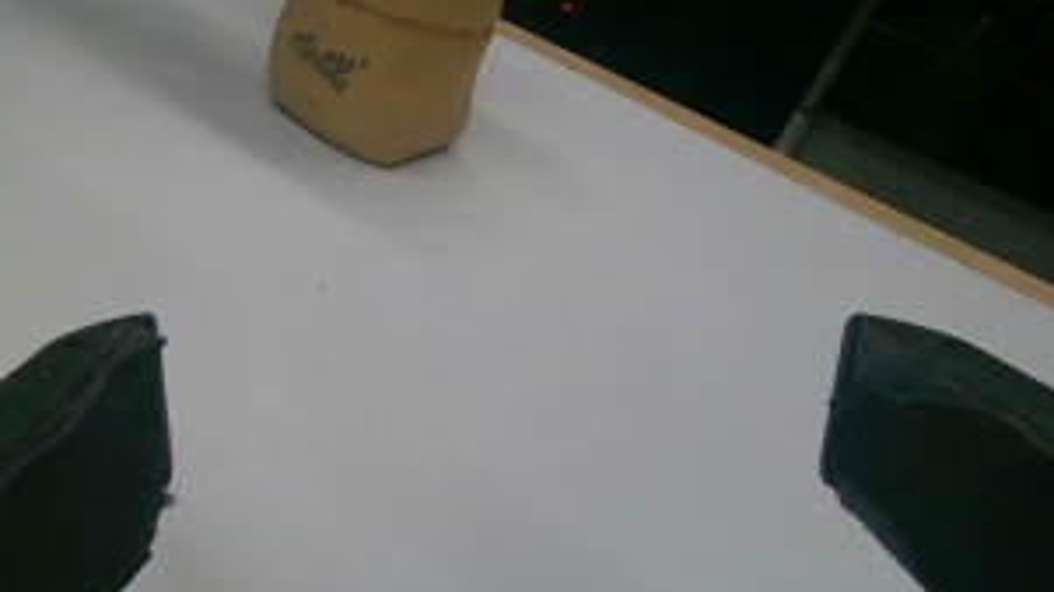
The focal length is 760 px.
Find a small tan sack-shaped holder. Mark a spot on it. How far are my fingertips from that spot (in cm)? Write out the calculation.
Where the fingertips would meet: pixel (492, 341), depth ≈ 11.2 cm
Small tan sack-shaped holder: pixel (386, 26), depth ≈ 26.8 cm
Ahead = object depth − fingertip depth = 26.8 − 11.2 = 15.6 cm
Right of the fingertips ≈ -2.5 cm
Down from the fingertips ≈ -10.2 cm
Total distance = √(ahead² + right² + down²) = √(15.6² + (-2.5)² + (-10.2)²) = 18.8 cm
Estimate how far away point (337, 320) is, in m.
0.221
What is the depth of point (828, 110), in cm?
155.4
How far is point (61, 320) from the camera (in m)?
0.194
